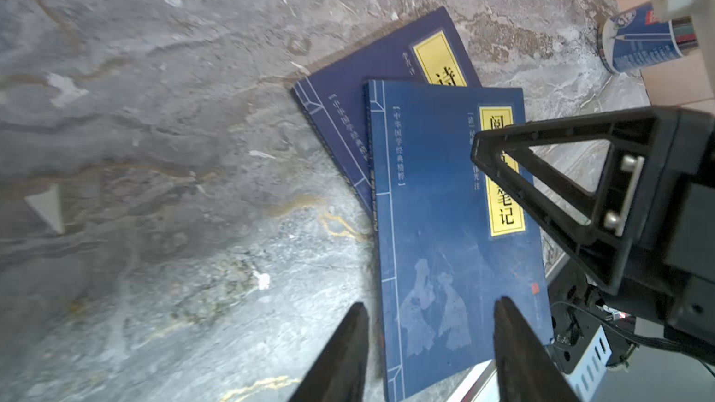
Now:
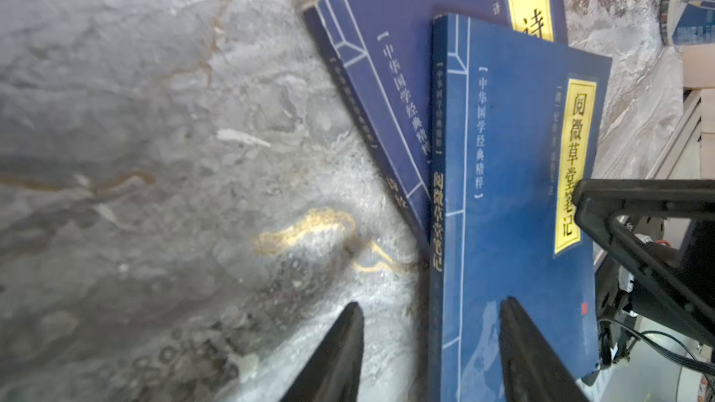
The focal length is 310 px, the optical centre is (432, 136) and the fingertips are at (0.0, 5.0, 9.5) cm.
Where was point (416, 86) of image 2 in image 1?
[357, 121]
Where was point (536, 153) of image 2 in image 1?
[457, 158]
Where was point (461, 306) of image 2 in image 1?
[395, 254]
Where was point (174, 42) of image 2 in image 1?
[230, 111]
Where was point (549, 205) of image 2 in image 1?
[478, 197]
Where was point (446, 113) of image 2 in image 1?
[372, 135]
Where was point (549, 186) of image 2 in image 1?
[474, 183]
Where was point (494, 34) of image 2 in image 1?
[405, 87]
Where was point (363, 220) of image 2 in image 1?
[331, 203]
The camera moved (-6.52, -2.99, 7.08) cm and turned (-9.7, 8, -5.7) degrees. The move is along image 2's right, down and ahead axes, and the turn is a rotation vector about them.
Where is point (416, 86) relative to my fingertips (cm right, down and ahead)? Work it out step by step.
Match in image 1: (357, 121)
Lens distortion: small
With the camera's turn undone = (357, 121) rotated by (9.7, -8, 5.7) degrees = (311, 55)
Disparity in x = 311 - 416 = -105 px
Pixels from centre = 311 - 432 = -121 px
Depth = (focal length · move right - pixels from centre · move ahead) / disparity = (310 · (-6.52) - (-121) · 7.08) / (-105) = (-2021.2 - (-856.68)) / (-105) = -1164.52 / (-105) = 11.1 cm
Right of the camera ≈ -0.6 cm
Down from the camera ≈ -1.6 cm
Offset = (right, down, depth) - fingertips = (-0.6, -1.6, 11.1) - (0.0, 5.0, 9.5) = (-0.6, -6.6, 1.6) cm
Between the fingers? no
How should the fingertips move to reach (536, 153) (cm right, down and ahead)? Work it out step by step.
Match in image 1: (457, 158)
Lens distortion: small
With the camera's turn undone = (457, 158) rotated by (9.7, -8, 5.7) degrees = (414, 106)
Disparity in x = 414 - 536 = -122 px
Pixels from centre = 414 - 432 = -18 px
Depth = (focal length · move right - pixels from centre · move ahead) / disparity = (310 · (-6.52) - (-18) · 7.08) / (-122) = (-2021.2 - (-127.44)) / (-122) = -1893.76 / (-122) = 15.5 cm
Right of the camera = (x - centre x) · depth / focal length = (536 - 432) · 15.5 / 310 = 5.2 cm
Down from the camera = (y - centre y) · depth / focal length = (153 - 136) · 15.5 / 310 = 0.8 cm
Offset = (right, down, depth) - fingertips = (5.2, 0.8, 15.5) - (0.0, 5.0, 9.5) = (5.2, -4.2, 6.0) cm
Between the fingers? no
